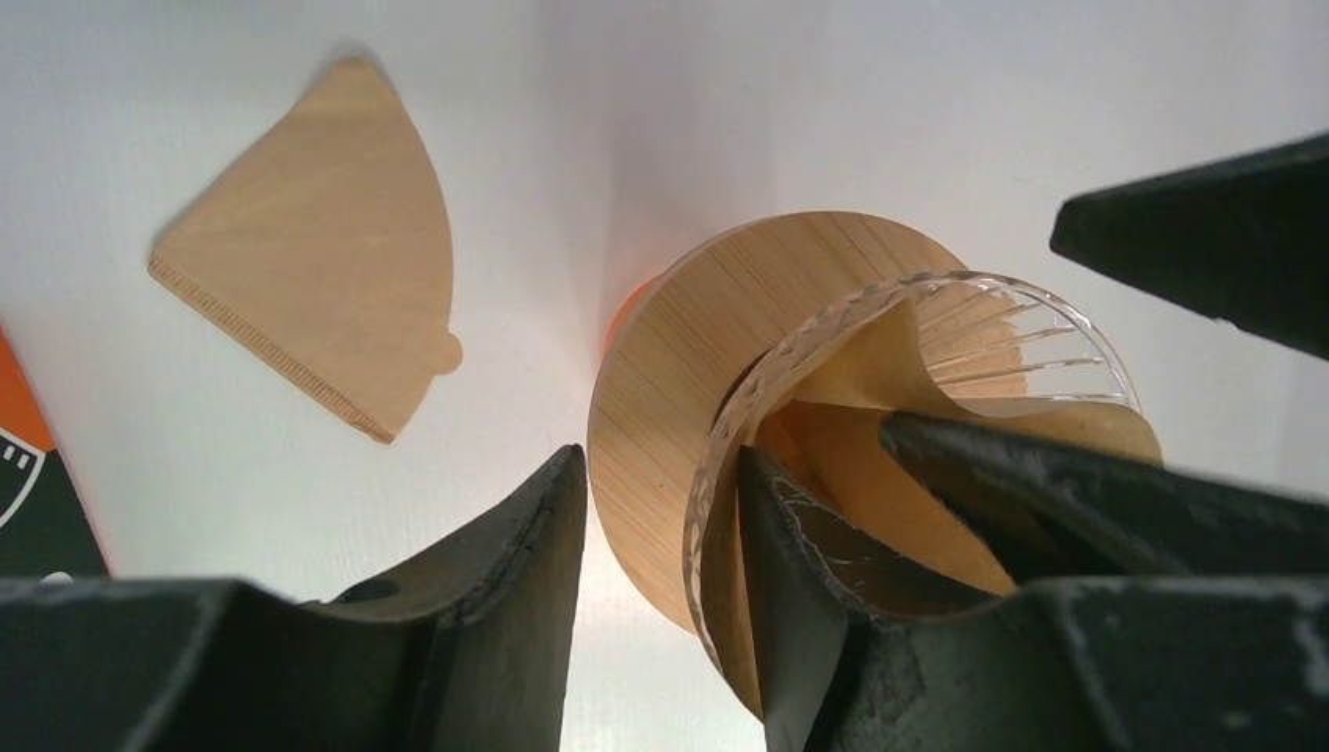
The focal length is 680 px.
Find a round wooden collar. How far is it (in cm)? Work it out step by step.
Position in the image: (787, 265)
Edge pixels: (609, 543), (854, 213)
Span in pixels = √((854 − 609)² + (543 − 213)²) = 411 px
True span ≈ 10.2 cm
Distance from the camera = focal length × true span / span in pixels = 680 × 10.2 / 411 = 16.9 cm
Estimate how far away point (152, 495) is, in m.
0.276
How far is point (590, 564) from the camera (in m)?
0.319
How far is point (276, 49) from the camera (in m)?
0.255
